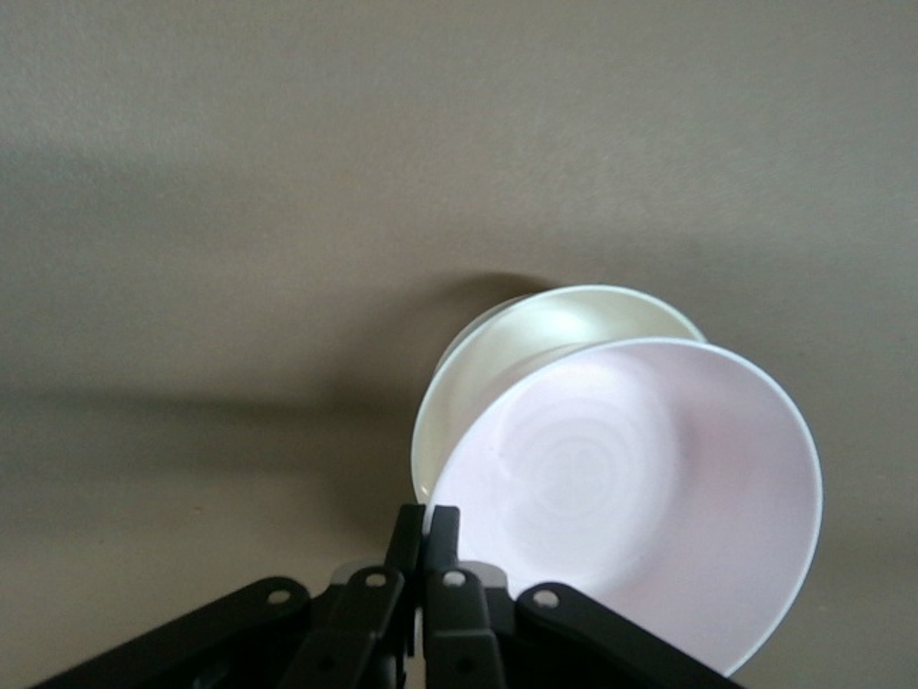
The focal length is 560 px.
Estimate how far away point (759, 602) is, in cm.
16.3
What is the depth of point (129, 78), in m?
0.179
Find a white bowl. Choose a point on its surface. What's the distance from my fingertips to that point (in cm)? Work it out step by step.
Where the fingertips would meet: at (428, 561), depth: about 16.4 cm
White bowl: at (524, 333), depth: about 20.8 cm
Ahead = object depth - fingertip depth = 20.8 - 16.4 = 4.4 cm
Right of the fingertips: about 3.3 cm
Down from the fingertips: about -6.9 cm
Total distance = sqrt(ahead^2 + right^2 + down^2) = sqrt(4.4^2 + 3.3^2 + (-6.9)^2) = 8.8 cm
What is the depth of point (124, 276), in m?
0.194
